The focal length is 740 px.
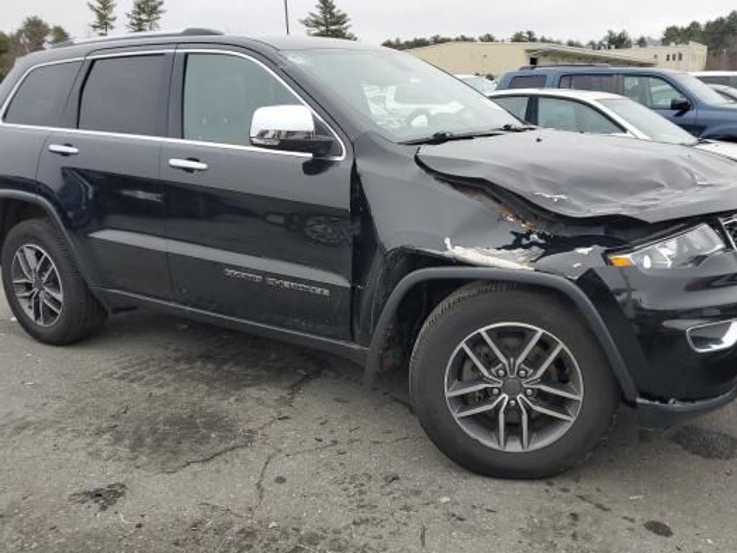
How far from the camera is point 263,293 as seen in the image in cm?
361

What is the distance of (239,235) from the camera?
363cm

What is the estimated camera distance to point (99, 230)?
426 centimetres

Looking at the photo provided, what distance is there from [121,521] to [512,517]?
150 centimetres

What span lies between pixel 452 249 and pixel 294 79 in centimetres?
123

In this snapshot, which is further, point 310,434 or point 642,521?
point 310,434

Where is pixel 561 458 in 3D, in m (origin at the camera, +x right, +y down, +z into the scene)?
(0.77, 0.72, 2.90)

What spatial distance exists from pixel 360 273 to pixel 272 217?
0.55 m

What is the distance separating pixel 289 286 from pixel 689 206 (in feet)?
5.84

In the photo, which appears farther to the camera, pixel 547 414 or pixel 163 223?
pixel 163 223

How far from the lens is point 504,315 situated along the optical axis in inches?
112

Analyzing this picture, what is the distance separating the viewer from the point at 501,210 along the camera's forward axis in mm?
2856

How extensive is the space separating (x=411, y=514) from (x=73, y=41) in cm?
365

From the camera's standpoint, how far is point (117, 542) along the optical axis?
8.87 feet

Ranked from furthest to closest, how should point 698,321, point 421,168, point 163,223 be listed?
point 163,223 → point 421,168 → point 698,321

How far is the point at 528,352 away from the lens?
2.87 m

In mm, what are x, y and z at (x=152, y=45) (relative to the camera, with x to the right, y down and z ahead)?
(-1195, -1276, 4128)

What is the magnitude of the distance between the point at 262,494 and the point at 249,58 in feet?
6.91

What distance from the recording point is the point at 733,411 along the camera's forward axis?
3.60 m

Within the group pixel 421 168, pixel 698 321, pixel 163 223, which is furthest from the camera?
pixel 163 223

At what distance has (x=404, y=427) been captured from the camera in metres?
3.57

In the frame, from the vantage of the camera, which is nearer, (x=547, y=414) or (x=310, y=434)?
(x=547, y=414)

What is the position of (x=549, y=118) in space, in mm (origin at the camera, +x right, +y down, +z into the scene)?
(1700, -1480, 6922)
